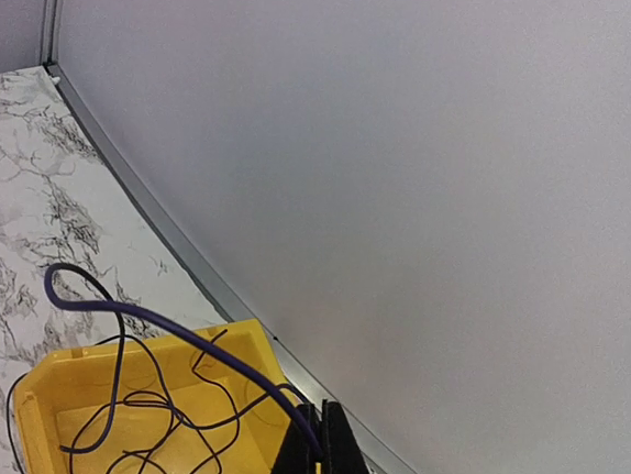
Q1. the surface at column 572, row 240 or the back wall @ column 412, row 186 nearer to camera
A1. The surface at column 572, row 240

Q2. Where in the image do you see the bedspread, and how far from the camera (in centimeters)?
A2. No bedspread visible

